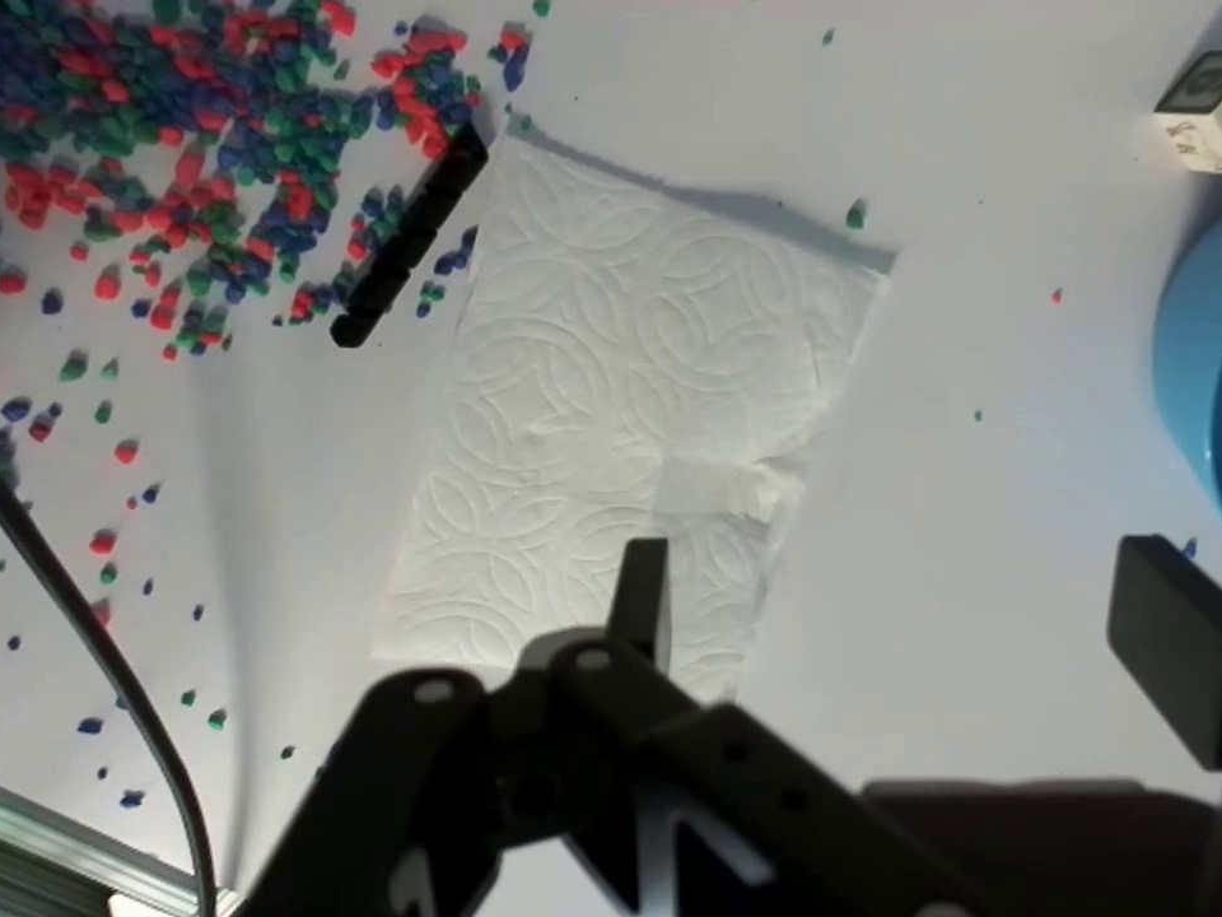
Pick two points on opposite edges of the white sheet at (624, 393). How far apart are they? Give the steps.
Real span: about 16.7 cm
Edge pixels: (534, 635), (694, 208)
Span in pixels = sqrt((694 - 534)^2 + (635 - 208)^2) = 456 px
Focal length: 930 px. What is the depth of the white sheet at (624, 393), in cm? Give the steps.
Distance = focal length * real span / span in pixels = 930 * 16.7 / 456 = 34.1 cm
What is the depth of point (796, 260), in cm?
33.3
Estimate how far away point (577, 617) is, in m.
0.356
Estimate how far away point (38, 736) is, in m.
0.308
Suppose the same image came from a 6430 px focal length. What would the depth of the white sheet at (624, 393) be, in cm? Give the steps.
Distance = focal length * real span / span in pixels = 6430 * 16.7 / 456 = 235.5 cm
